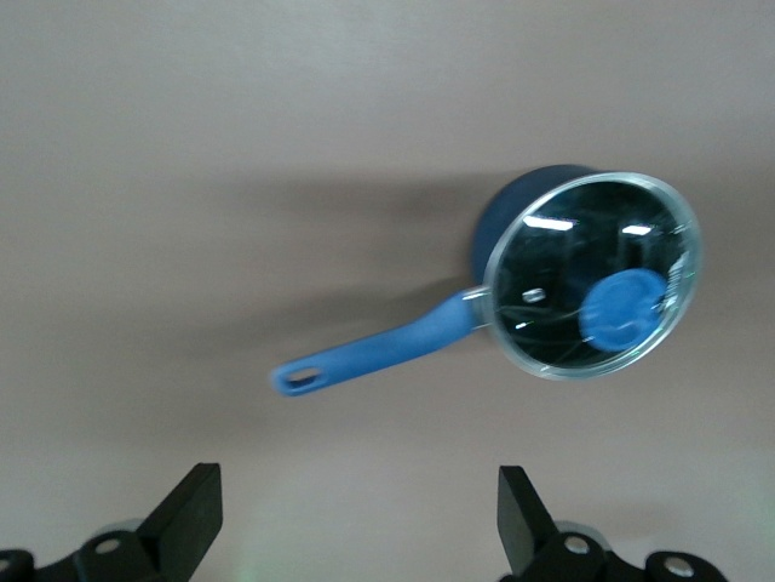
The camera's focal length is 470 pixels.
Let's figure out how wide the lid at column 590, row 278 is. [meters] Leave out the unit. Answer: 0.166
